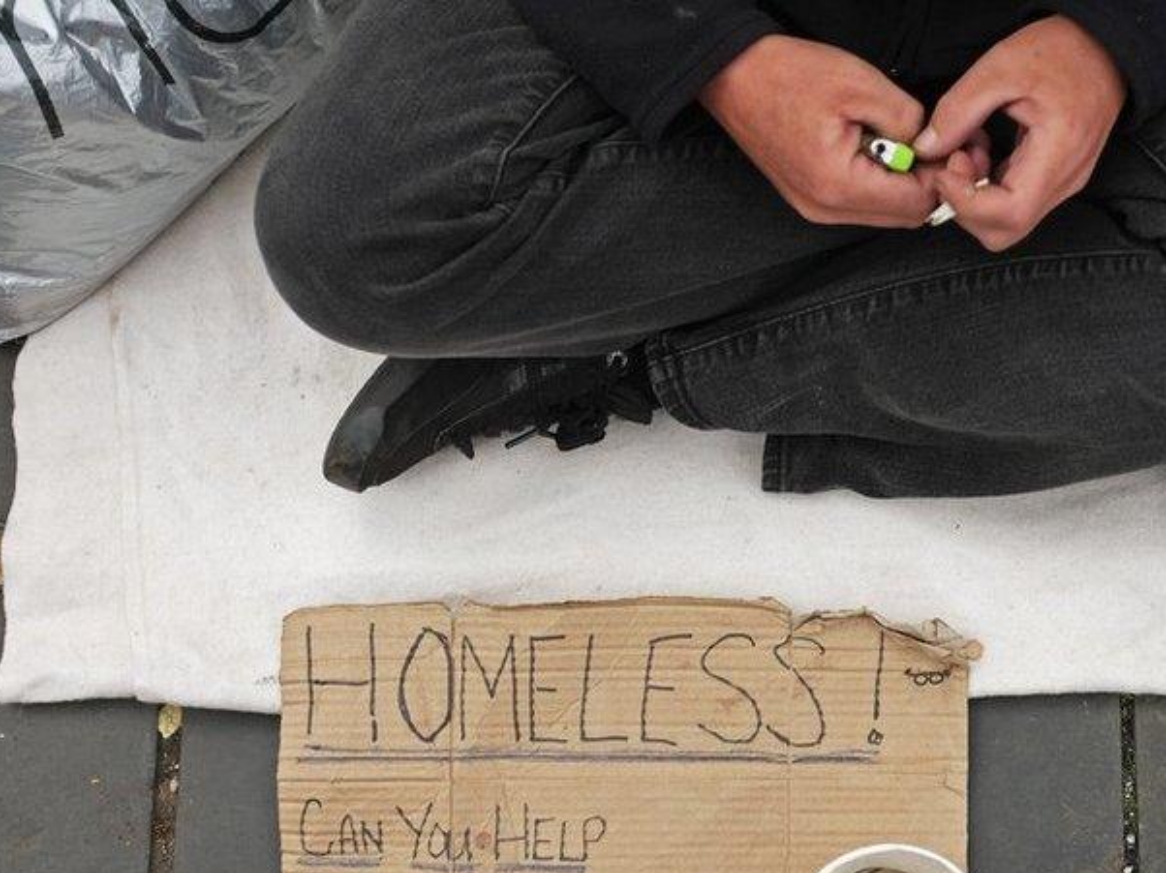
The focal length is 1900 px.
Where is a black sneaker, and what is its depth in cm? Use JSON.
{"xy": [477, 409], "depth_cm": 94.0}
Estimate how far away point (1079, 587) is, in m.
0.962
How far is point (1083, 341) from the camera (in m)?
0.831
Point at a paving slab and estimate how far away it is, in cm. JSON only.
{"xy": [1010, 860], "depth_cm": 95.4}
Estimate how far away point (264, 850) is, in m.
0.975
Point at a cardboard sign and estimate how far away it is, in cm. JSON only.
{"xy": [601, 825], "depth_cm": 94.4}
